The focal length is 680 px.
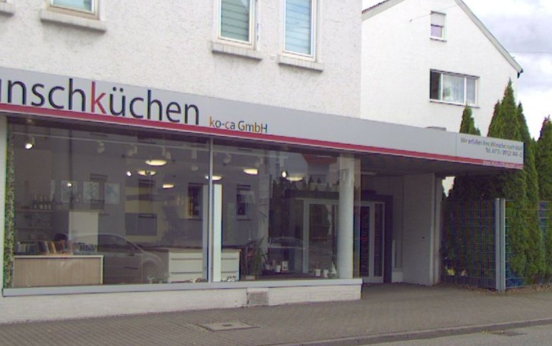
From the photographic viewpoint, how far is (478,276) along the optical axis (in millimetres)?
16838

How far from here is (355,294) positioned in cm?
1364

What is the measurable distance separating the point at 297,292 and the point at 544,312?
14.6 feet

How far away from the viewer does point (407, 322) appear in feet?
35.3

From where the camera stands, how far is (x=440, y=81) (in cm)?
3417

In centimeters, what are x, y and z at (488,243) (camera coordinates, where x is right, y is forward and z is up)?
(516, 1693, -166)

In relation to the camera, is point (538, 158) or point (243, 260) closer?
point (243, 260)

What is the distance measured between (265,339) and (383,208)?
10.1 m

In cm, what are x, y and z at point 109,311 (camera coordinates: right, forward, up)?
(-263, 1052, -210)

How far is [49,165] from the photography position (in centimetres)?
1534

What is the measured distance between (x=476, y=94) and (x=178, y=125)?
26.4 meters

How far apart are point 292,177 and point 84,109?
14025 mm

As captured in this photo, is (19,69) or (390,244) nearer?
(19,69)

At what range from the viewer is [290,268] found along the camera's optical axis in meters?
15.0

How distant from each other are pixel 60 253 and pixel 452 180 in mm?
11049

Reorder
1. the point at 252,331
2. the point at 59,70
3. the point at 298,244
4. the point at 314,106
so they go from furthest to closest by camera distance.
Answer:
the point at 298,244 > the point at 314,106 > the point at 59,70 > the point at 252,331

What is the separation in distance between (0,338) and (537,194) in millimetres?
13970

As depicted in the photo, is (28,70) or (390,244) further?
(390,244)

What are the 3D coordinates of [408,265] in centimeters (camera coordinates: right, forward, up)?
(356, 1860, -241)

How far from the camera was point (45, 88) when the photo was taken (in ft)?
32.3

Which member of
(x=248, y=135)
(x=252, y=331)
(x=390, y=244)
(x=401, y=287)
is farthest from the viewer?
(x=390, y=244)

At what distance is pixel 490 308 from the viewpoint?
1267 centimetres

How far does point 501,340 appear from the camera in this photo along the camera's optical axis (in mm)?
9784
